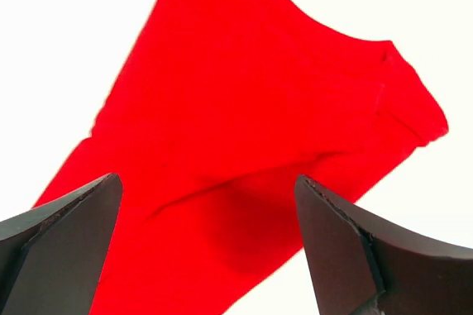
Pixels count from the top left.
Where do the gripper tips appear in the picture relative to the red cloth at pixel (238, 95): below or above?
In the picture, the gripper tips are below the red cloth at pixel (238, 95).
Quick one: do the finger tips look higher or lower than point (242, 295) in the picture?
The finger tips are higher in the picture.
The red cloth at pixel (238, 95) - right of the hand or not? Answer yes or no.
yes
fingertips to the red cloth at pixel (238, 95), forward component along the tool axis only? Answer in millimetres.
116 mm from the fingertips.
